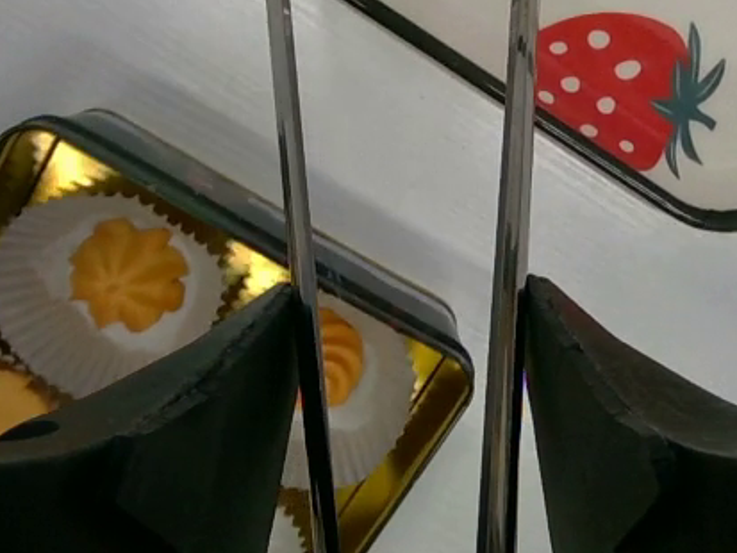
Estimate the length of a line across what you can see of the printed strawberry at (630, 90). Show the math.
Real size ≈ 6.7 cm
Edges: (538, 74), (701, 103)
Size in pixels = sqrt((701 - 538)^2 + (103 - 74)^2) = 166 px
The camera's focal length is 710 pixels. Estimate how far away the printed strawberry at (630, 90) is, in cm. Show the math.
Distance = focal length * real size / size in pixels = 710 * 6.7 / 166 = 28.7 cm
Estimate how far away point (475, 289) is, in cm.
29.0
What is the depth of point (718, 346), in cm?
30.2
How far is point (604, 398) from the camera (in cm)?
8.3
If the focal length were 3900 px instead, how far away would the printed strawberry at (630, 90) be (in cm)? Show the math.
Distance = focal length * real size / size in pixels = 3900 * 6.7 / 166 = 157.4 cm
